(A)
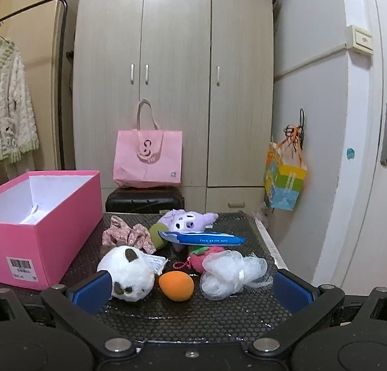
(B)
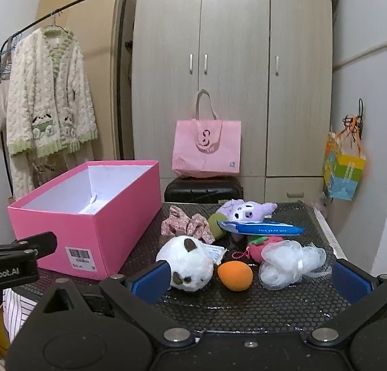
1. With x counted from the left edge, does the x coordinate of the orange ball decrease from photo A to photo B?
no
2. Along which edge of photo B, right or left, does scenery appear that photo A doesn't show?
left
